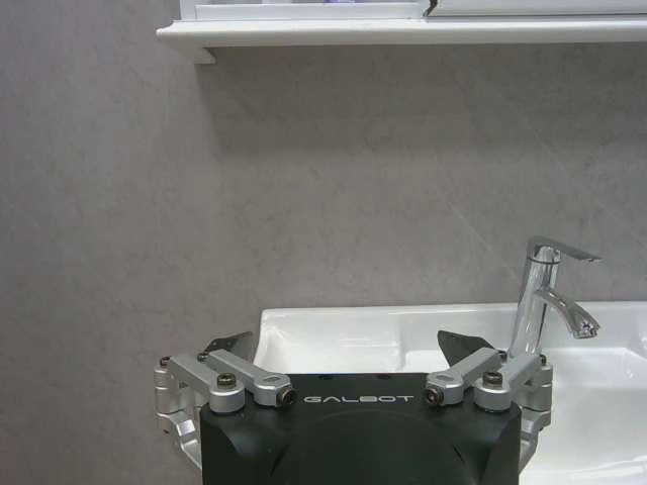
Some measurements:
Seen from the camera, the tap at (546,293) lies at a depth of 20.3 in.
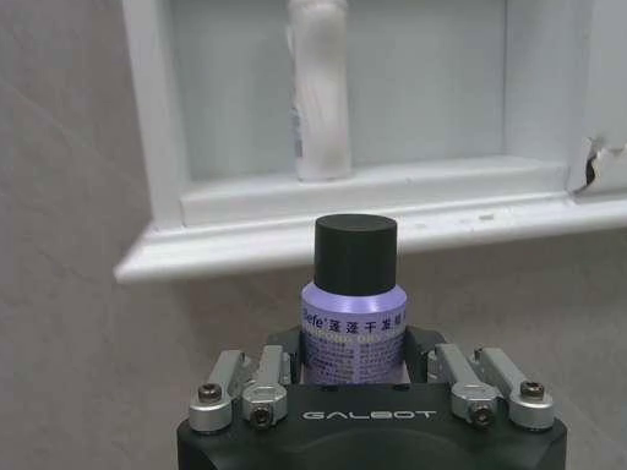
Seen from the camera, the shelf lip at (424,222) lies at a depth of 11.7 in.
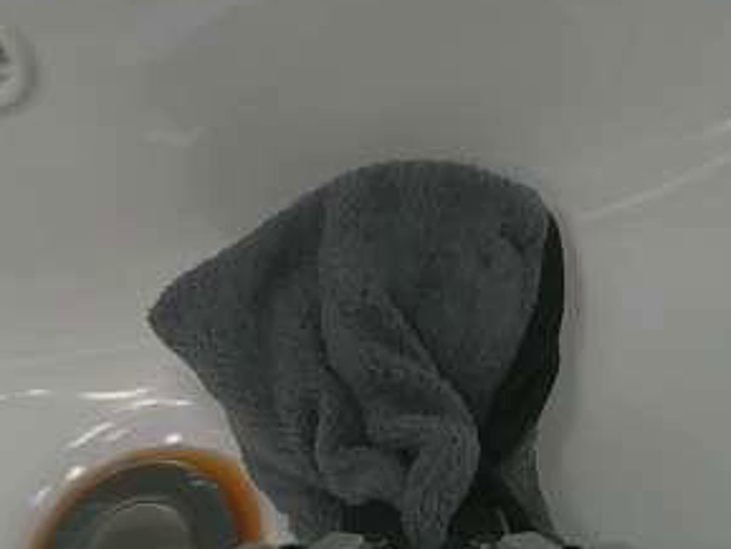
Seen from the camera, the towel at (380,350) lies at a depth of 7.9 in.
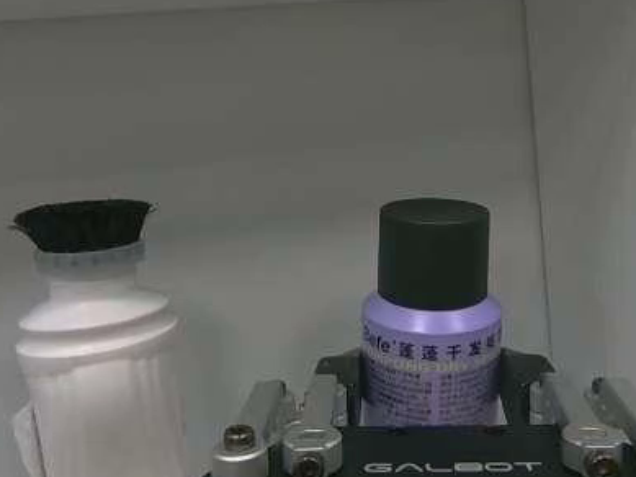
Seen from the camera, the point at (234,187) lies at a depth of 9.5 in.
